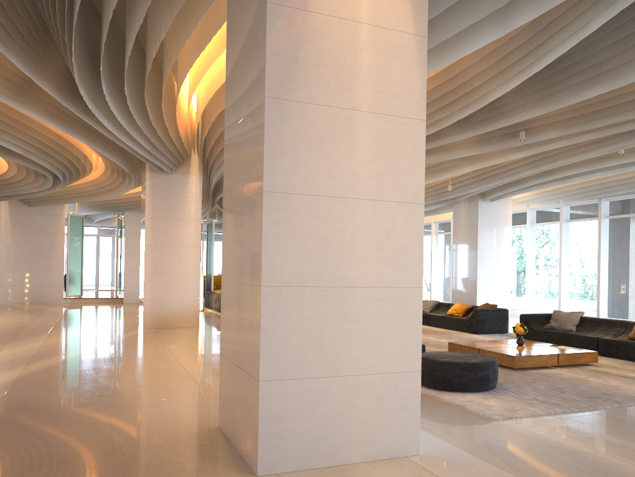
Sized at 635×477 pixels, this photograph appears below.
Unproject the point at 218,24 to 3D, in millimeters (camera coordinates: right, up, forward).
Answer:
(-1055, 2284, 6104)

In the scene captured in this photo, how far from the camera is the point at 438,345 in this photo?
10269 millimetres

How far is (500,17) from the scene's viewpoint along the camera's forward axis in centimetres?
506

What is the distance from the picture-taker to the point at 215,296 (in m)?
18.1

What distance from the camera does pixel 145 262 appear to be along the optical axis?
12.6 m

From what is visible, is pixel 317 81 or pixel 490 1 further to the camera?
pixel 490 1

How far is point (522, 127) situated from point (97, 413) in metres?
7.24

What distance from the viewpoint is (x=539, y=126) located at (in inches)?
337

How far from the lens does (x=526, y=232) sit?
1785 cm

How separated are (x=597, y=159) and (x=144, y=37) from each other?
858cm

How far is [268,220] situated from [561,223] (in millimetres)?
14645

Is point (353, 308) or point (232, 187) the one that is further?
point (232, 187)

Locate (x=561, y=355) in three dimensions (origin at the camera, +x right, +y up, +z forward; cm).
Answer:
(356, -170, 787)

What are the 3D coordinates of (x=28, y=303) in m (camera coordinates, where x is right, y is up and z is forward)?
(-10.39, -2.36, 20.12)

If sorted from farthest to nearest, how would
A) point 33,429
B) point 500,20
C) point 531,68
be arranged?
point 531,68 > point 500,20 > point 33,429

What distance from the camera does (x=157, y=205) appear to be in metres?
12.7

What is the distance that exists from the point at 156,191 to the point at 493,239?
9.59 meters

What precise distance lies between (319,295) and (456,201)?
14.0m

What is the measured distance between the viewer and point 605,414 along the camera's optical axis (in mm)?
5285

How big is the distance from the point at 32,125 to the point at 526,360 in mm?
9245

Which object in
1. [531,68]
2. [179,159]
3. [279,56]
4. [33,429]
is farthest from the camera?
[179,159]

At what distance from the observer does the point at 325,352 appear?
12.4ft

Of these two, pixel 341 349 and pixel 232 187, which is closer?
pixel 341 349
